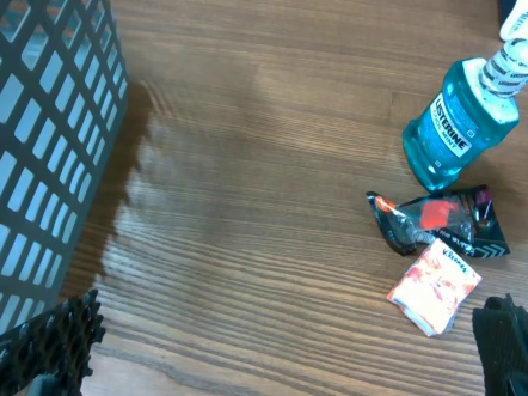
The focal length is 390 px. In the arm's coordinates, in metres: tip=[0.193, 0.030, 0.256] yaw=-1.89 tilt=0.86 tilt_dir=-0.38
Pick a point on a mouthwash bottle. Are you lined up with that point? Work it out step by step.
Mouthwash bottle: pixel (470, 116)
Where the gripper would land if it went straight down: (263, 339)
Offset right in the image ≈ 0.161 m
Offset up in the image ≈ 0.168 m
Image right, in the arm's axes = (cos(yaw), sin(yaw)) = (cos(-1.89), sin(-1.89)) = (-0.314, -0.949)
Image up, in the arm's axes = (-sin(yaw), cos(yaw)) = (0.949, -0.314)
Move = offset right × image right + offset up × image up = 0.161 × (-0.314, -0.949) + 0.168 × (0.949, -0.314) = (0.109, -0.206) m
Target = tip + move = (0.193, 0.030) + (0.109, -0.206) = (0.302, -0.176) m
Length of the move = √(0.109² + (-0.206)²) = 0.233 m
Lined up (within 0.02 m)? 0.233 ≥ 0.02, so no
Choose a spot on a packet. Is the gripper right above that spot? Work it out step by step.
Packet: pixel (441, 280)
Where the gripper would land if it went straight down: (263, 339)
Offset right in the image ≈ 0.157 m
Offset up in the image ≈ 0.050 m
Image right, in the arm's axes = (cos(yaw), sin(yaw)) = (cos(-1.89), sin(-1.89)) = (-0.314, -0.949)
Image up, in the arm's axes = (-sin(yaw), cos(yaw)) = (0.949, -0.314)
Move = offset right × image right + offset up × image up = 0.157 × (-0.314, -0.949) + 0.050 × (0.949, -0.314) = (-0.002, -0.165) m
Target = tip + move = (0.193, 0.030) + (-0.002, -0.165) = (0.191, -0.135) m
Length of the move = √((-0.002)² + (-0.165)²) = 0.165 m
Lined up (within 0.02 m)? 0.165 ≥ 0.02, so no
